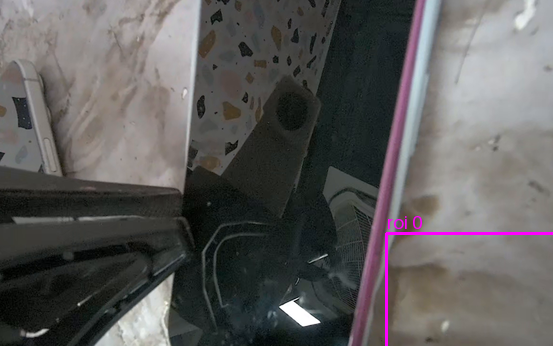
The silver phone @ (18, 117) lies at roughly 19.6 centimetres from the camera.
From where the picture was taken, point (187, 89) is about 12.9 centimetres away.
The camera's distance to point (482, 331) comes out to 7.5 centimetres.
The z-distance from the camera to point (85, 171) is 17.9 centimetres.
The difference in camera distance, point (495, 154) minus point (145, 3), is -6.9 centimetres.
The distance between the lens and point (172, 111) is 13.6 centimetres.
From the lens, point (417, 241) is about 8.2 centimetres away.
